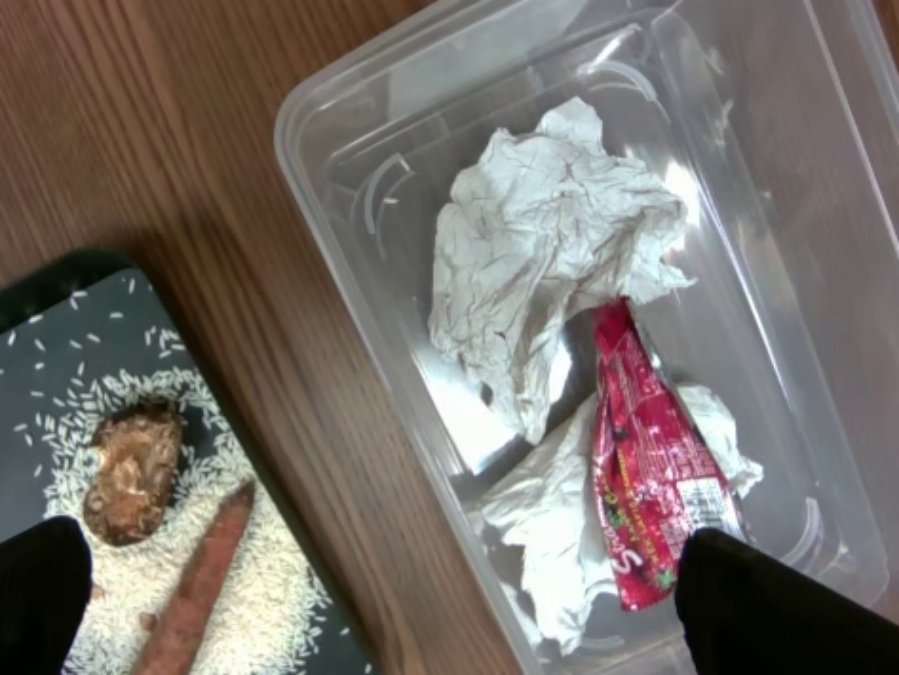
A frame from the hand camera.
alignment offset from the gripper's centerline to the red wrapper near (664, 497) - 4.9 inches right and 4.4 inches down.
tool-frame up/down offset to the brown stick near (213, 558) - 6.0 inches down.
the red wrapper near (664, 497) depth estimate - 10.8 inches.
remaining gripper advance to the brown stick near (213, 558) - 5.7 inches.
